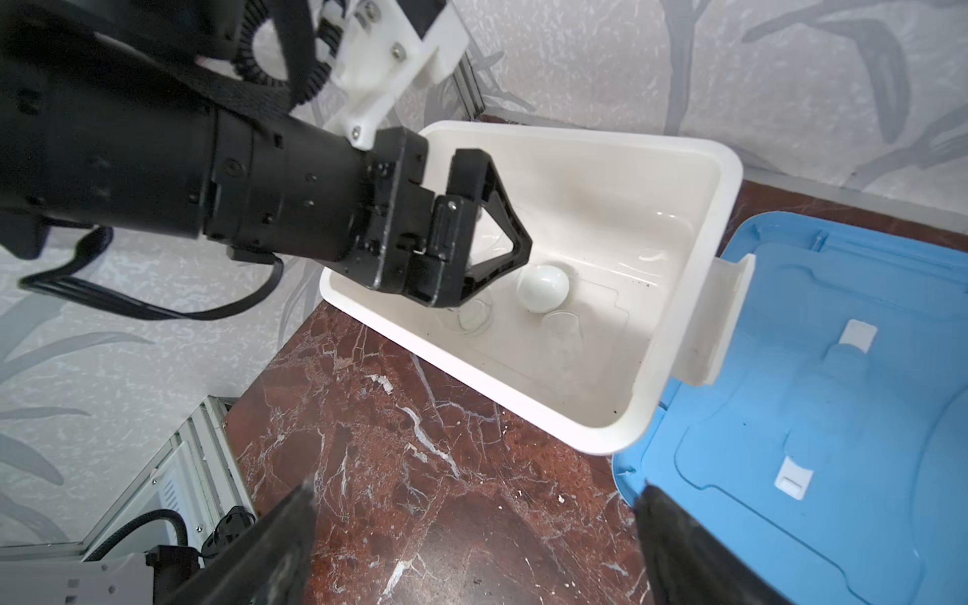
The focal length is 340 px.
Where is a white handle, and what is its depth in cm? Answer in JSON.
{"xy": [697, 366], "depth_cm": 22.2}
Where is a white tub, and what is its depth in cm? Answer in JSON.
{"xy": [623, 202], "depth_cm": 33.8}
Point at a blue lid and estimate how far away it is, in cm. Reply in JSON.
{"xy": [825, 406], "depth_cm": 29.6}
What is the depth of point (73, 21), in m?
0.093
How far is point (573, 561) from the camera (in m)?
0.319
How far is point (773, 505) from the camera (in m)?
0.283
